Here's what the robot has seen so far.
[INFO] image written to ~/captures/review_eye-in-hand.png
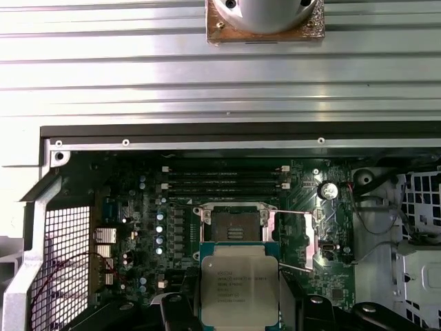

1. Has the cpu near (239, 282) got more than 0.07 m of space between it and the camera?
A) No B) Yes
B)
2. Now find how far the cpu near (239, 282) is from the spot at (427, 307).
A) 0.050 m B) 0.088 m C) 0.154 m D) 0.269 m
D)
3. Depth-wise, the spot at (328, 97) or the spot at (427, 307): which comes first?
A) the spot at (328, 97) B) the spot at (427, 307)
B)
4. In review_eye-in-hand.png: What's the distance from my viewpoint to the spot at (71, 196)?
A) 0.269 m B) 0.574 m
A)
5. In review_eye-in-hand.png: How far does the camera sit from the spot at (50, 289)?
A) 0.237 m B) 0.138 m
A)
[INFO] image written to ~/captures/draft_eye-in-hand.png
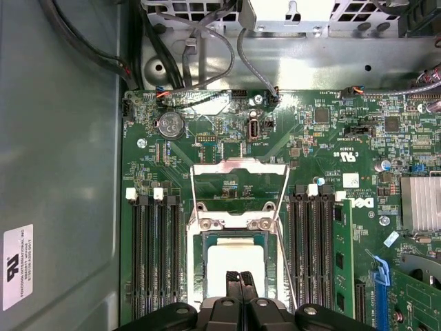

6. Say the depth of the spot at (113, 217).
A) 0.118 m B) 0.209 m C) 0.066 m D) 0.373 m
B)
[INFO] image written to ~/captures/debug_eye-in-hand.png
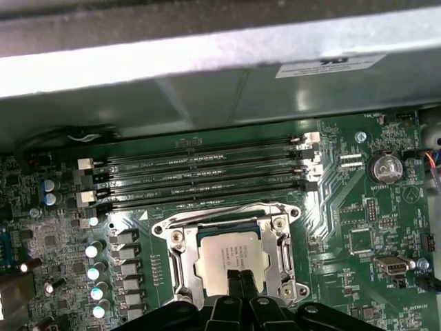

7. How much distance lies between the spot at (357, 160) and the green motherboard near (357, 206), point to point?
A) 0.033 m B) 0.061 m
A)
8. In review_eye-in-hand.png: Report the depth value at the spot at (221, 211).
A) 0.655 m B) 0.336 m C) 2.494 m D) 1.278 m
B)
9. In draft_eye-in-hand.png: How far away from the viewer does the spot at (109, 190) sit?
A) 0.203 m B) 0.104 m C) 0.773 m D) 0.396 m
A)
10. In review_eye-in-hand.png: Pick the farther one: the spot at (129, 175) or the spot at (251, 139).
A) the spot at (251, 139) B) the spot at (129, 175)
B)
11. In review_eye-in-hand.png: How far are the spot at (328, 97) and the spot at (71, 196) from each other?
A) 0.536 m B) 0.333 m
B)
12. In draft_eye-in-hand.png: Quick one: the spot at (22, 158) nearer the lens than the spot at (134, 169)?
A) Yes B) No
A)
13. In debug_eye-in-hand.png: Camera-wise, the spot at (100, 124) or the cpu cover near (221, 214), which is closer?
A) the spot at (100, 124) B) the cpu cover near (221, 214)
A)
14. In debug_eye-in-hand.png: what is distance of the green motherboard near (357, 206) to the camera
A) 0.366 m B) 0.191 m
B)
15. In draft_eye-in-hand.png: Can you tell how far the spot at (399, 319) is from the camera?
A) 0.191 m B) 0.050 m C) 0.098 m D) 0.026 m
A)
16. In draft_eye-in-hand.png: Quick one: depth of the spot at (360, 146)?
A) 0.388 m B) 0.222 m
B)
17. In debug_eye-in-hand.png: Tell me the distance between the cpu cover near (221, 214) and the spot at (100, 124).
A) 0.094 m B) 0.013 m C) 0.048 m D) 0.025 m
A)
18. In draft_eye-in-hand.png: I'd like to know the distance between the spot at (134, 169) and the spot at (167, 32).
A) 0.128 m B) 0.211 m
A)
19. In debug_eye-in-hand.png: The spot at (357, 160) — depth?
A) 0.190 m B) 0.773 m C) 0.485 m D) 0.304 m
A)
